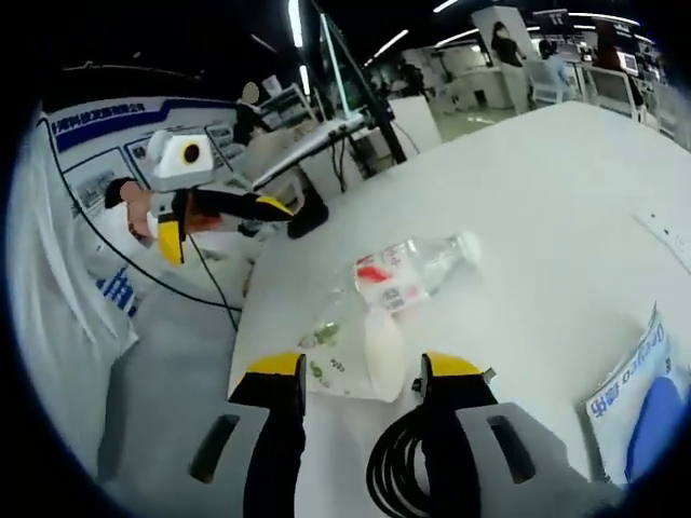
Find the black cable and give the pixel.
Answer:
(405, 466)

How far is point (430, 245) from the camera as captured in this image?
19.8 cm

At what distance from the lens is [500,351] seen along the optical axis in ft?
0.459

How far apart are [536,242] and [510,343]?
0.392 ft

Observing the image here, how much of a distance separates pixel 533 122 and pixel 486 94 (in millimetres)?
3897

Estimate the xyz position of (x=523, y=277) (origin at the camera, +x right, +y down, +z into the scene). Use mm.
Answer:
(153, 25, 173)

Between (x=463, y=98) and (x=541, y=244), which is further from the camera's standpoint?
(x=463, y=98)

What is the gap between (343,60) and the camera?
16.77 inches

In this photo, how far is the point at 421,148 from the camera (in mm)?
1766

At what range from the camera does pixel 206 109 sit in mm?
2815

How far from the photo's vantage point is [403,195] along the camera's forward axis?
0.386m

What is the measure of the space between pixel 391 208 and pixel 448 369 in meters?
0.316

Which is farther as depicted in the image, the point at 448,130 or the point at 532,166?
the point at 448,130

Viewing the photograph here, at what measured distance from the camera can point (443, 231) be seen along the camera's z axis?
274 mm

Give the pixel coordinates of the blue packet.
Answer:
[646, 401]

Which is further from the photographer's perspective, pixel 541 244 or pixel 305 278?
pixel 305 278

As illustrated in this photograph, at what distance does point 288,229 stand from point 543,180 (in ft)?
1.569

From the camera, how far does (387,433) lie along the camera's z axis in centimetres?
12.3

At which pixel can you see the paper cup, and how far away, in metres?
(351,356), 0.132 metres

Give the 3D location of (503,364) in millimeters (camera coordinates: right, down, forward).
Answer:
(109, 85, 131)
